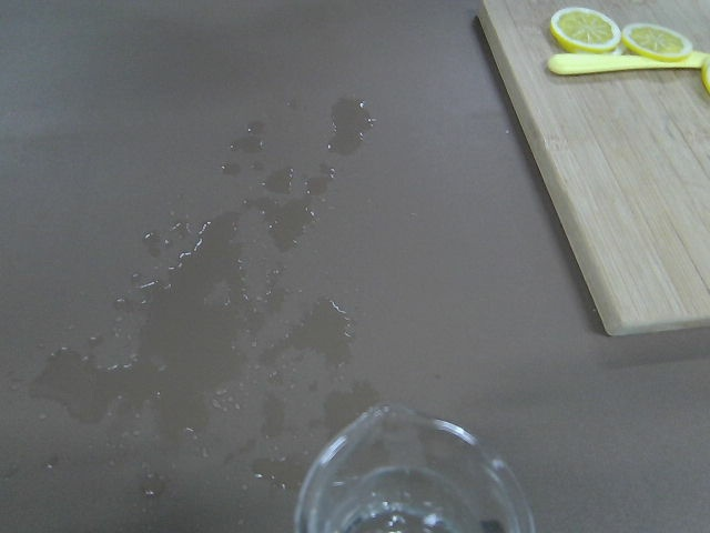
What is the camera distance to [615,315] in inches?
11.80

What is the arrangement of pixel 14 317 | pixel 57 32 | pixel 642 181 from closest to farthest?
pixel 14 317 < pixel 642 181 < pixel 57 32

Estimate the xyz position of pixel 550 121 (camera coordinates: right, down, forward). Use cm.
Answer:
(14.4, -10.6, 38.0)

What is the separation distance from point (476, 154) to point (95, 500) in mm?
322

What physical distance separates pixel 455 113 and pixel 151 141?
9.14 inches

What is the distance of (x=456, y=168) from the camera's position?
0.375 meters

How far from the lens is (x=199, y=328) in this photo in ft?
0.987

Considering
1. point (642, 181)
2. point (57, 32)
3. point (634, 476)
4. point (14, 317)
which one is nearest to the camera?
point (634, 476)

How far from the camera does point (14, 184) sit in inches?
13.74

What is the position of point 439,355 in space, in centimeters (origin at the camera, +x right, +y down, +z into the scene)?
(4.9, 5.3, 29.8)

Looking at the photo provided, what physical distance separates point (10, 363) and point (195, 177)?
16.0 cm

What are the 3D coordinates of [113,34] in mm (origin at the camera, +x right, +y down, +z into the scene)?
(-208, -197, 438)

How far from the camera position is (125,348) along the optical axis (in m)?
0.292

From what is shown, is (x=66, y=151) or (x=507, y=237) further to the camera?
(x=66, y=151)

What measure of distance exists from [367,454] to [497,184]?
24.6 cm

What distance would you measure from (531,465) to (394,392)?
80 millimetres

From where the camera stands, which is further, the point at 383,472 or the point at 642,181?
the point at 642,181

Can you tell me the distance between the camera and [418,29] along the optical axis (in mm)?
461

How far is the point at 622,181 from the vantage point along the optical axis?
35.2 centimetres

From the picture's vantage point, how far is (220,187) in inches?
14.05

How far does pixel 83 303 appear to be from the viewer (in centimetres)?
30.5

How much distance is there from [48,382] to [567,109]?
39.1cm
